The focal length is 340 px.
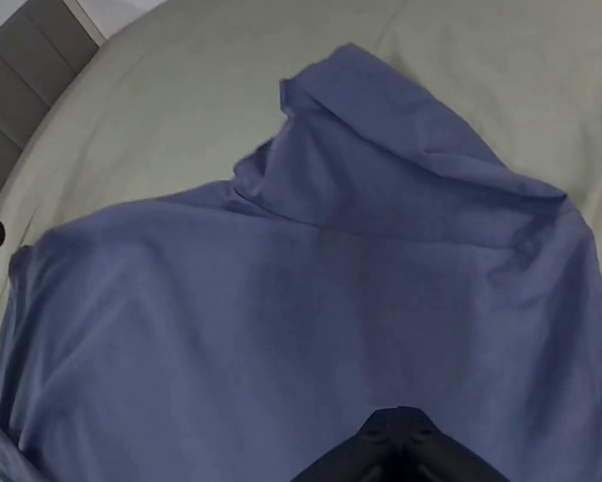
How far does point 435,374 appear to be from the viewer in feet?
0.441

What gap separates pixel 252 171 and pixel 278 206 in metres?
0.039

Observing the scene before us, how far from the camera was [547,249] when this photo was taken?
0.131 metres

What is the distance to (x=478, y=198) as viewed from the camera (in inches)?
6.34

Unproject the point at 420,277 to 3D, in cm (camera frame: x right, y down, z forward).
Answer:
(5.9, 1.8, 16.0)

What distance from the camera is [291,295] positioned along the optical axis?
18.5cm

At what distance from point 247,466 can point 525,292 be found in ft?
0.542

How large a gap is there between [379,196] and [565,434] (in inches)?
6.21

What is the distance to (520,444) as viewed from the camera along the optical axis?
0.104 m

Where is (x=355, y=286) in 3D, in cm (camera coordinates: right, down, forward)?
(2.8, 2.3, 17.3)

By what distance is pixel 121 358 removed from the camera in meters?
0.217

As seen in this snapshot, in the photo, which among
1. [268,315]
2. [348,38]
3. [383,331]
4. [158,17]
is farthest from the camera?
[158,17]

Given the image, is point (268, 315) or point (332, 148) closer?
point (268, 315)

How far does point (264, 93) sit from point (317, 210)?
15.3 centimetres

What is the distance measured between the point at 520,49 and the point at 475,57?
0.142 ft

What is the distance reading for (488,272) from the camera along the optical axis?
0.145 meters

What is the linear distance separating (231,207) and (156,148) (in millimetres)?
155

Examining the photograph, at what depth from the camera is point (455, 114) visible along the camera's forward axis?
19.1 centimetres

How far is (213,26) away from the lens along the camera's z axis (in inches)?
18.41

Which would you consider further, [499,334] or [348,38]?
[348,38]

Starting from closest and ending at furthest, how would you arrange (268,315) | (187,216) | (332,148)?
(268,315) → (332,148) → (187,216)

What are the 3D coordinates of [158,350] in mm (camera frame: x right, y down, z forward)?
(-97, 68, 206)

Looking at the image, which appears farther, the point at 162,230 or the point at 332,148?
the point at 162,230
